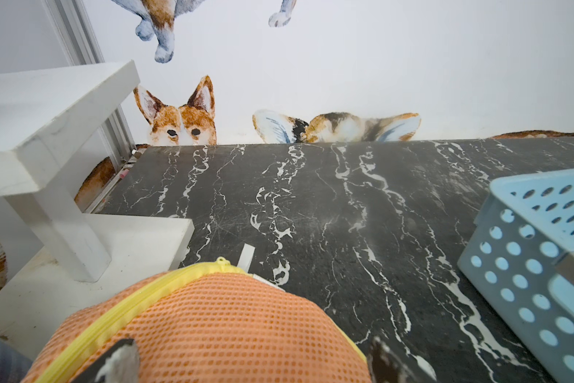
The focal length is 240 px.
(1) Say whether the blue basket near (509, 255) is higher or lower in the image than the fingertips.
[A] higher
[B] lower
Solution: A
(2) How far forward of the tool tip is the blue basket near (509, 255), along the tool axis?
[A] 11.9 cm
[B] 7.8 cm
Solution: B
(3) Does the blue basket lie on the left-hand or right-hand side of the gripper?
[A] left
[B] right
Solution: B
